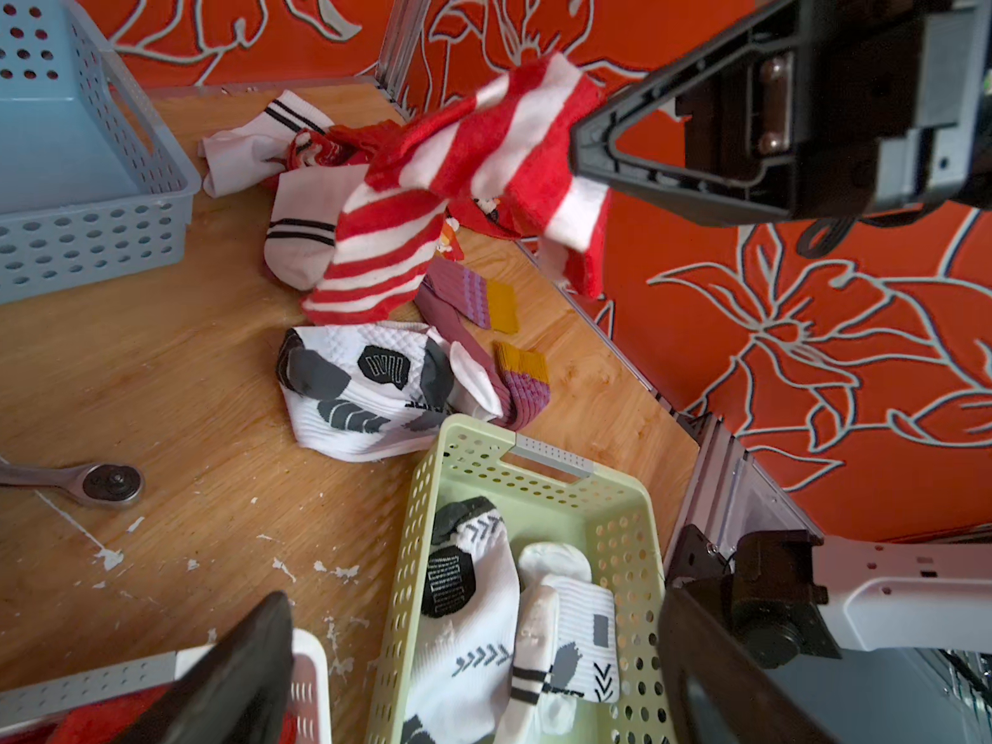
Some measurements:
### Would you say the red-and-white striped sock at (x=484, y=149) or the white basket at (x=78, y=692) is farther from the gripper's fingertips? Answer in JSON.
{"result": "white basket"}

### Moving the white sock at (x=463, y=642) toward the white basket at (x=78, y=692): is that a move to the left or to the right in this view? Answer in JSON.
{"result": "left"}

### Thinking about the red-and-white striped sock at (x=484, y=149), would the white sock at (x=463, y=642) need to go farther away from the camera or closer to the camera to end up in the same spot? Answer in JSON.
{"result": "closer"}

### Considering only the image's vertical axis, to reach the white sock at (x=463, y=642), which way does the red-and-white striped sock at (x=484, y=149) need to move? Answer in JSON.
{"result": "down"}

